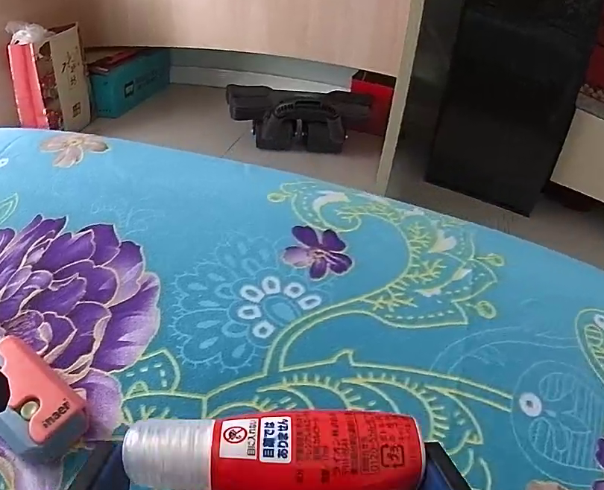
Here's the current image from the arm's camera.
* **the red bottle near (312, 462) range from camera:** 10 cm.
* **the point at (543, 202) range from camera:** 125 cm.
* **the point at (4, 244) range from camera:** 29 cm.
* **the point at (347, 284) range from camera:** 27 cm.
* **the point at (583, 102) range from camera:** 103 cm.
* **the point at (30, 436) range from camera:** 17 cm.
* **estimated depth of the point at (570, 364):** 24 cm.
